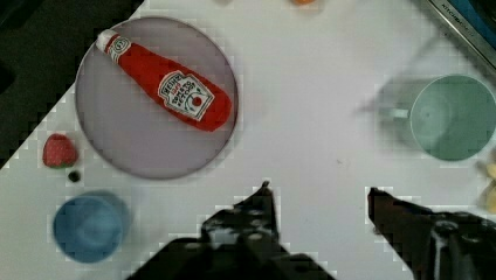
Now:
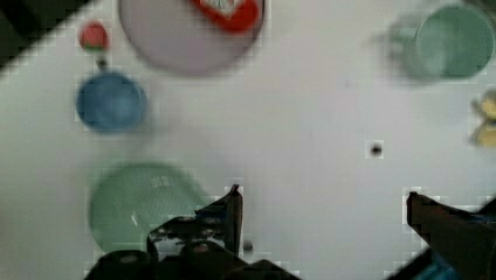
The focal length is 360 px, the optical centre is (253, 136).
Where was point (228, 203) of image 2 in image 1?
on the gripper
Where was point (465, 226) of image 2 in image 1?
on the gripper
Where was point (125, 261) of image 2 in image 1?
on the gripper
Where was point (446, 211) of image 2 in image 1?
on the gripper
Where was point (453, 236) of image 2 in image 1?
on the gripper
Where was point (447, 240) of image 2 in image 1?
on the gripper
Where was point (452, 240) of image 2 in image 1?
on the gripper
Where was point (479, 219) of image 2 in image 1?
on the gripper
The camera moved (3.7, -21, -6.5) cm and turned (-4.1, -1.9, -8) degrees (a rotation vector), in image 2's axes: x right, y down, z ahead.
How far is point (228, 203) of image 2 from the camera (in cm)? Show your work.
Match in image 1: it moves with the camera, so can't triangulate
Depth ≈ 13.9 cm
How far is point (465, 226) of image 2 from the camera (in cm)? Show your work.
Match in image 1: it moves with the camera, so can't triangulate
Depth ≈ 12.8 cm
